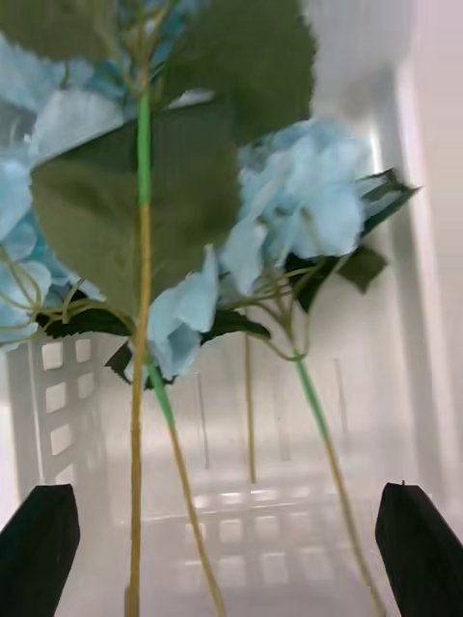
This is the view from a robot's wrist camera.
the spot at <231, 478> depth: 11.2 inches
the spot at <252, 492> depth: 11.2 inches
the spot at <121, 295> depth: 5.9 inches
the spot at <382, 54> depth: 10.3 inches
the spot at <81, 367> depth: 10.4 inches
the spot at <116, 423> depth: 11.0 inches
